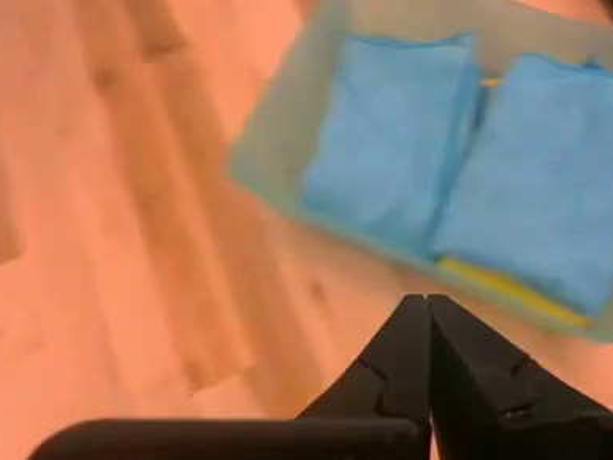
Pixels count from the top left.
Input: Measured from the camera, is the spot at (393, 286) farther than the spot at (152, 61)?
Output: no
Input: Determine whether the spot at (209, 289) or the spot at (566, 345) is closer to the camera. Answer in a sentence.
Output: Pretty sure it's the spot at (566, 345).
